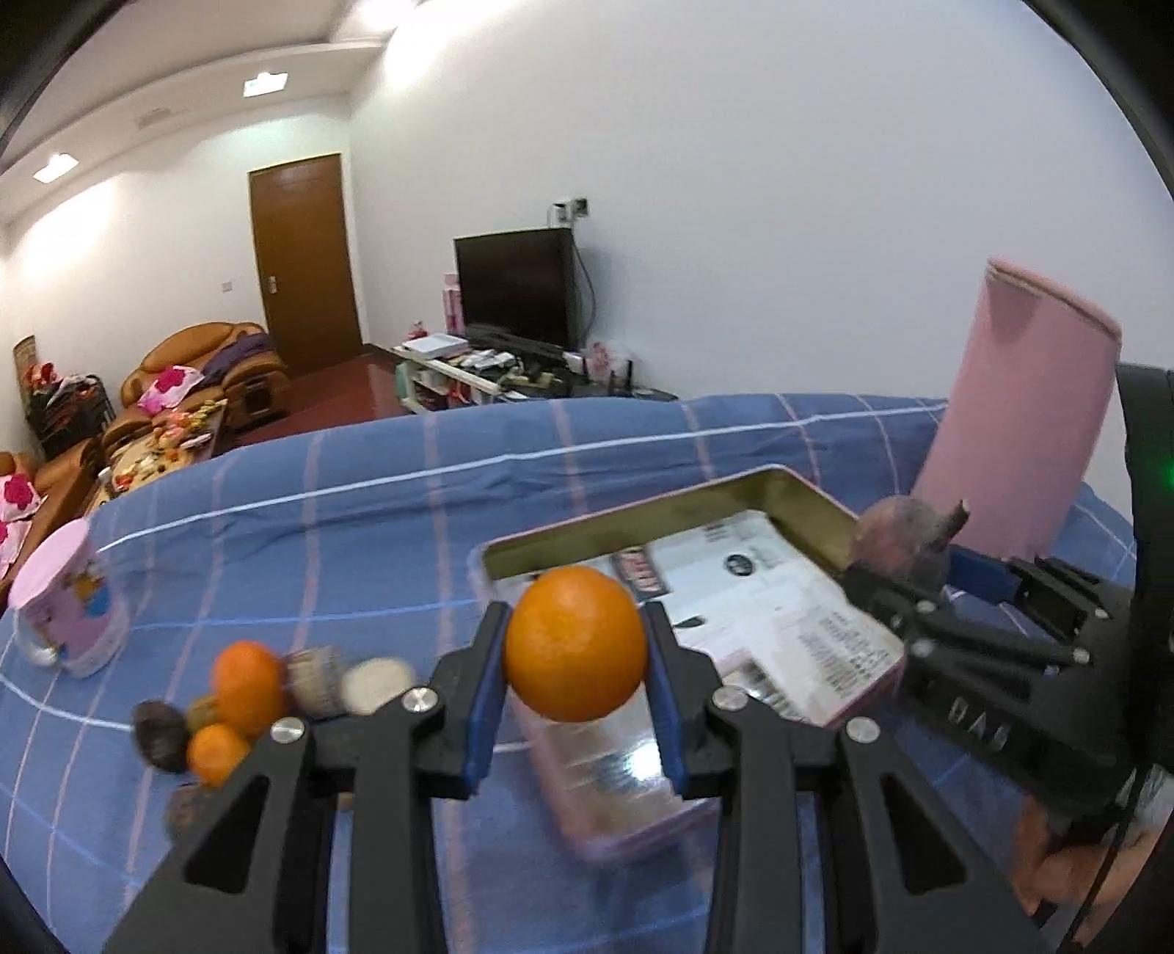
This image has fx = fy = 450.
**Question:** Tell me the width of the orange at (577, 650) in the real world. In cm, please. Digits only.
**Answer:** 3.3

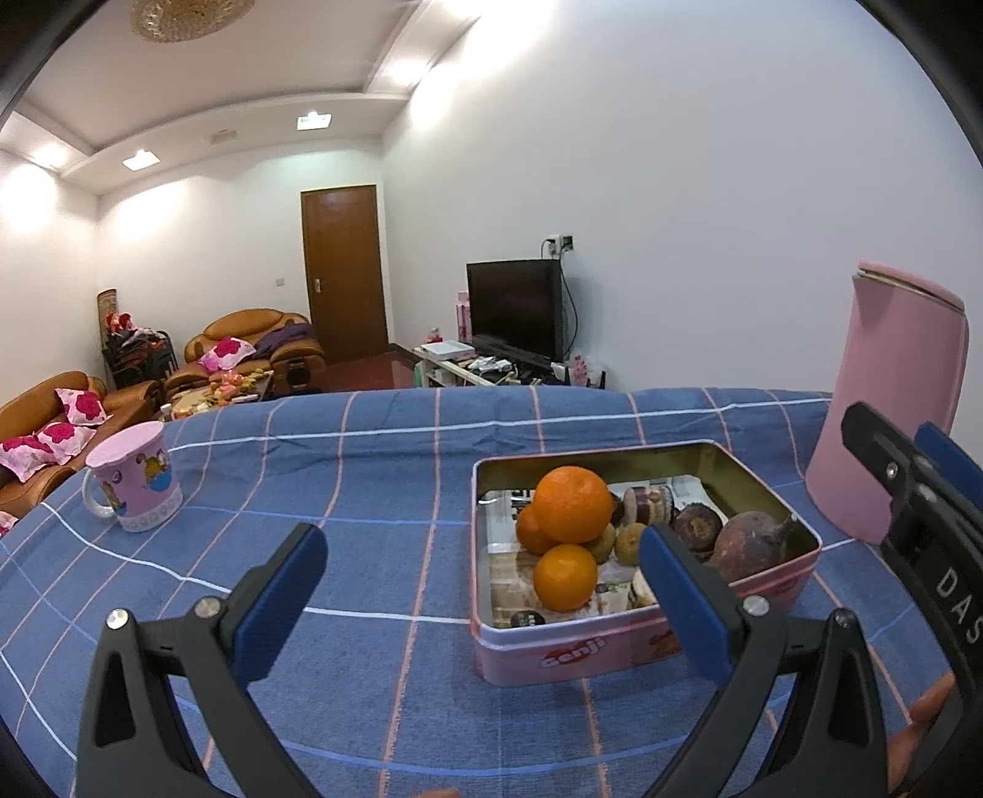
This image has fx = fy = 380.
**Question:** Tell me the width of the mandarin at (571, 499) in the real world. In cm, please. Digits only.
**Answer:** 4.6

